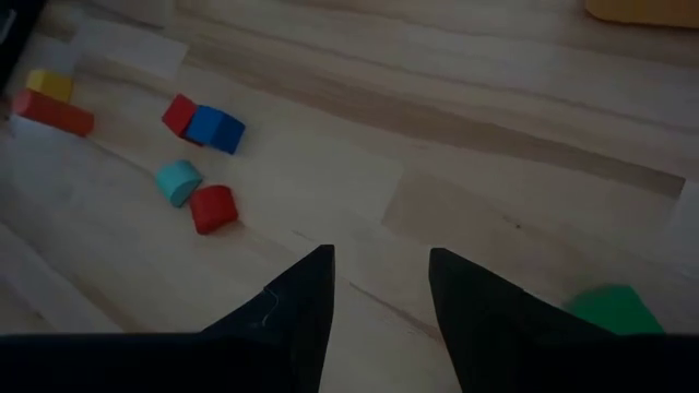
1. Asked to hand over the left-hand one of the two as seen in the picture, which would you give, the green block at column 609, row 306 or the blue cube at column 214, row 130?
the blue cube
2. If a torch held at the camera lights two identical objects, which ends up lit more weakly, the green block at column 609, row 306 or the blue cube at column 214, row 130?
the blue cube
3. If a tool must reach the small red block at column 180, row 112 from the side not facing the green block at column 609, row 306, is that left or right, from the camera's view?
left
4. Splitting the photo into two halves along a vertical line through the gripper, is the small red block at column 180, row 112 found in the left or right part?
left
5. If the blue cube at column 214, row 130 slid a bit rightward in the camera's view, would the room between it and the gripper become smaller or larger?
smaller
